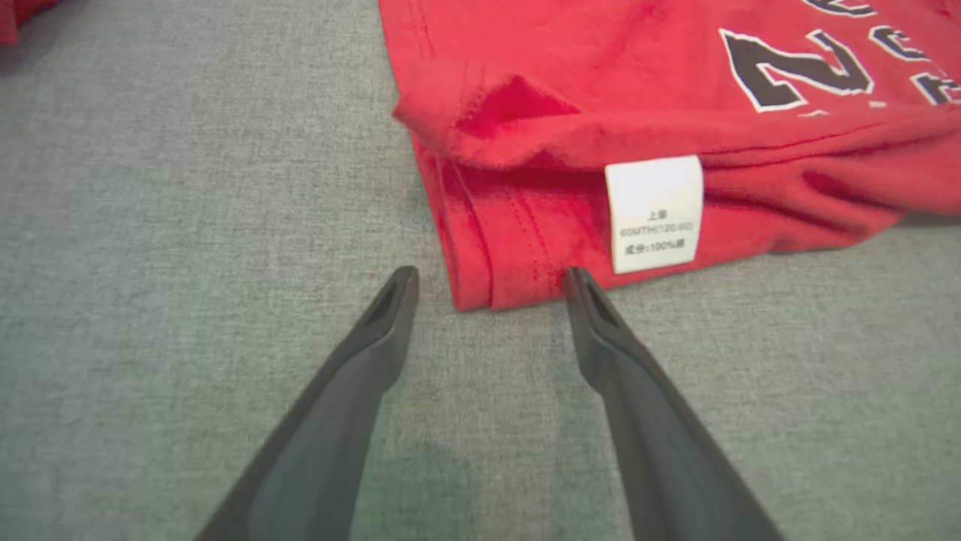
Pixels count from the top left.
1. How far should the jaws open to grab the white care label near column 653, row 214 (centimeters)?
Approximately 2.7cm.
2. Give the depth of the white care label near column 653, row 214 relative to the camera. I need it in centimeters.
The white care label near column 653, row 214 sits about 10.2cm away.
